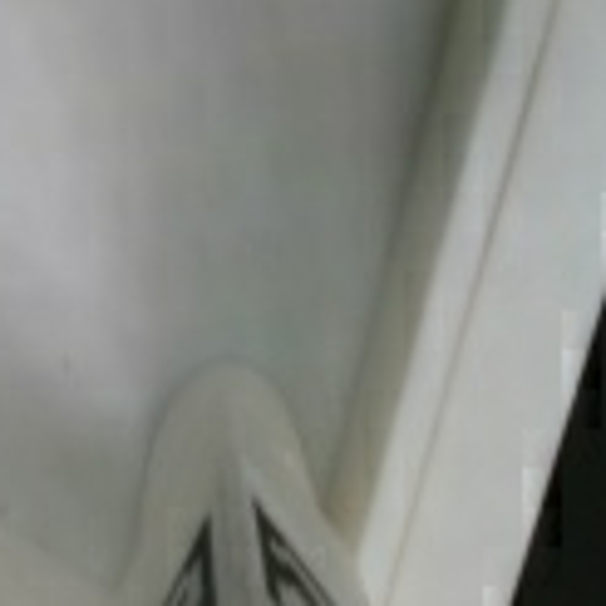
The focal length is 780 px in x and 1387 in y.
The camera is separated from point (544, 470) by 14 cm.
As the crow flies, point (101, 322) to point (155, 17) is 3 cm.
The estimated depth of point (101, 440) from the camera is 15 cm.
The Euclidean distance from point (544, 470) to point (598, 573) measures 5 cm.
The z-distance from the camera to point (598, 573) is 17 cm.
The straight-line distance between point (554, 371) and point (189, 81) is 7 cm.
